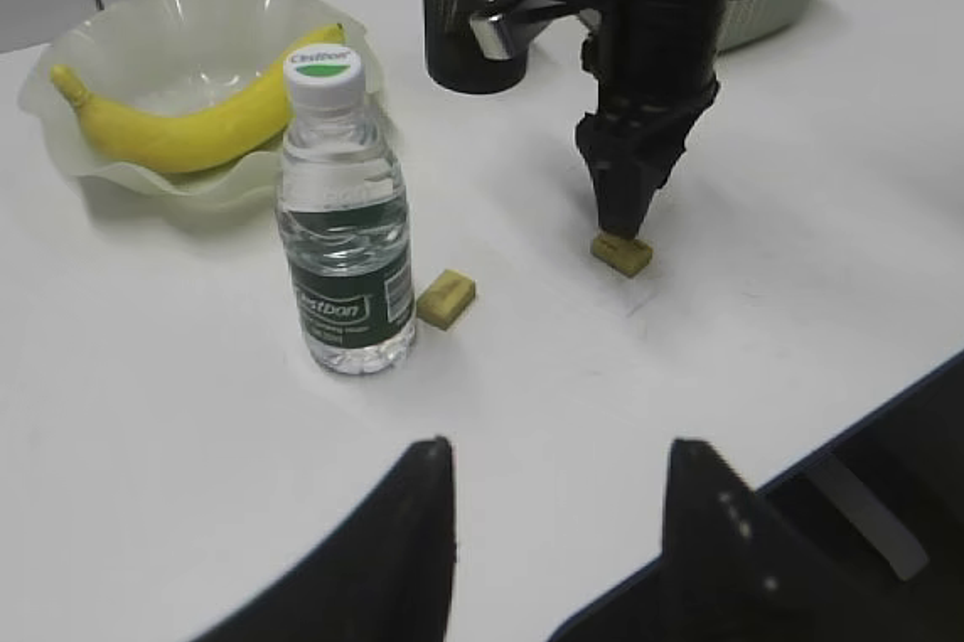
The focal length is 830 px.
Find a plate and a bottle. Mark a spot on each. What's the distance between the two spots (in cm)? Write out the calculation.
Plate: at (127, 179), depth ≈ 48.0 cm
Bottle: at (344, 223), depth ≈ 35.9 cm
Offset across the image ≈ 15.6 cm
Depth offset = 48.0 - 35.9 = 12.1 cm
Total distance = √(offset across the image² + depth offset²) = √(15.6² + 12.1²) = 19.7 cm
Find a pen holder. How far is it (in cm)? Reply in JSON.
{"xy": [447, 44], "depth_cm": 59.4}
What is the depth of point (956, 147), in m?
0.603
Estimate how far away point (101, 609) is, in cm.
34.3
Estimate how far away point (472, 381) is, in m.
0.433
